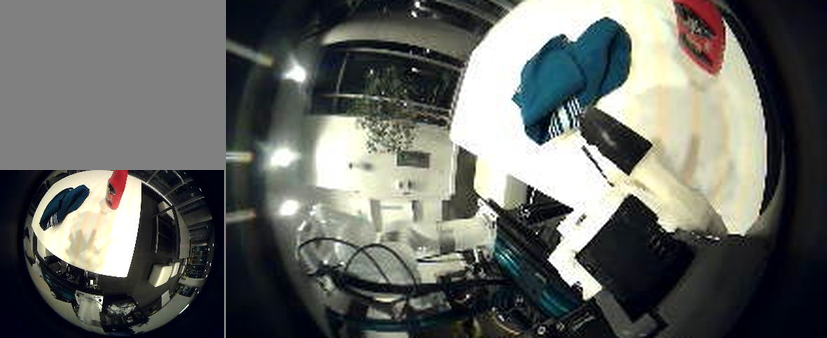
Input: Any idea how far the floor near (140,271) is from the white table near (119,240)? Tell me briefly.
Output: Roughly 110.6 cm in a straight line.
Input: Ranking the white table near (119,240) and the floor near (140,271) by distance from the camera, which comes out farther? Tell me briefly.
Output: The farther one is the floor.
Input: how far between the surface at (142,283) and the surface at (141,258)
Tell me briefly.
Output: The distance is about 69.4 cm.
Input: distance from the surface at (83,270) to the surface at (129,212)? Tell me briefly.
Output: roughly 65.1 cm
Input: For this image, determine the depth of the surface at (141,258). Tell me briefly.
Output: Looks like 100.7 cm.
Input: What's the camera's distance to the surface at (83,270)? Tell me briefly.
Output: About 42.3 cm from the camera.
Input: Is the gap between the camera and the surface at (142,283) smaller than 50 cm?
Output: No
Input: I'm trying to figure out if the surface at (147,243) or the surface at (129,212) is closer to the camera. Which? Tell me briefly.
Output: The surface at (129,212).
